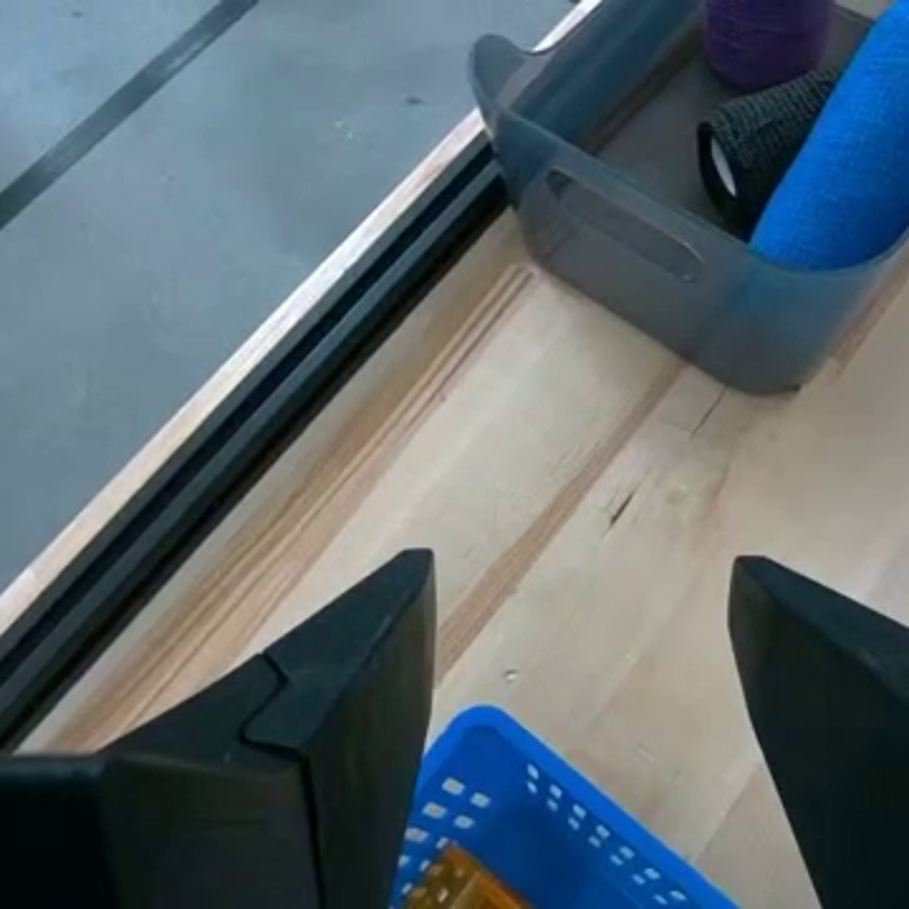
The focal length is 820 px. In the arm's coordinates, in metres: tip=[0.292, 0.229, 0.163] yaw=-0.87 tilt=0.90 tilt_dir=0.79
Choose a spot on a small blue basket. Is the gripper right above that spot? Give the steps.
Small blue basket: at (506, 804)
Going straight down, the gripper lands at: (600, 794)
Gap right in the picture ≈ -0.026 m
Gap up in the picture ≈ -0.004 m
Picture right, in the arm's axes = (cos(yaw), sin(yaw)) = (cos(-0.87), sin(-0.87)) = (0.645, -0.764)
Picture up, in the arm's axes = (-sin(yaw), cos(yaw)) = (0.764, 0.645)
Move = gap right * picture right + gap up * picture up = -0.026 * (0.645, -0.764) + (-0.004) * (0.764, 0.645) = (-0.020, 0.017) m
Goal = tip + move = (0.292, 0.229) + (-0.020, 0.017) = (0.272, 0.246) m
Length of the move = sqrt((-0.020)^2 + 0.017^2) = 0.026 m
Lined up (within 0.02 m)? 0.026 >= 0.02, so no
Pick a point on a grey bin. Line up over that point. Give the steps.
Grey bin: at (612, 92)
Going straight down, the gripper lands at: (600, 794)
Gap right in the picture ≈ 0.020 m
Gap up in the picture ≈ 0.256 m
Picture right, in the arm's axes = (cos(yaw), sin(yaw)) = (cos(-0.87), sin(-0.87)) = (0.645, -0.764)
Picture up, in the arm's axes = (-sin(yaw), cos(yaw)) = (0.764, 0.645)
Move = gap right * picture right + gap up * picture up = 0.020 * (0.645, -0.764) + 0.256 * (0.764, 0.645) = (0.208, 0.150) m
Goal = tip + move = (0.292, 0.229) + (0.208, 0.150) = (0.500, 0.379) m
Length of the move = sqrt(0.208^2 + 0.150^2) = 0.256 m
Lined up to begin with (within 0.02 m)? 0.256 >= 0.02, so no
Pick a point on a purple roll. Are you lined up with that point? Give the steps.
Purple roll: at (751, 59)
Going straight down, the gripper lands at: (600, 794)
Gap right in the picture ≈ 0.074 m
Gap up in the picture ≈ 0.255 m
Picture right, in the arm's axes = (cos(yaw), sin(yaw)) = (cos(-0.87), sin(-0.87)) = (0.645, -0.764)
Picture up, in the arm's axes = (-sin(yaw), cos(yaw)) = (0.764, 0.645)
Move = gap right * picture right + gap up * picture up = 0.074 * (0.645, -0.764) + 0.255 * (0.764, 0.645) = (0.243, 0.108) m
Goal = tip + move = (0.292, 0.229) + (0.243, 0.108) = (0.535, 0.337) m
Length of the move = sqrt(0.243^2 + 0.108^2) = 0.266 m
Lined up (within 0.02 m)? 0.266 >= 0.02, so no
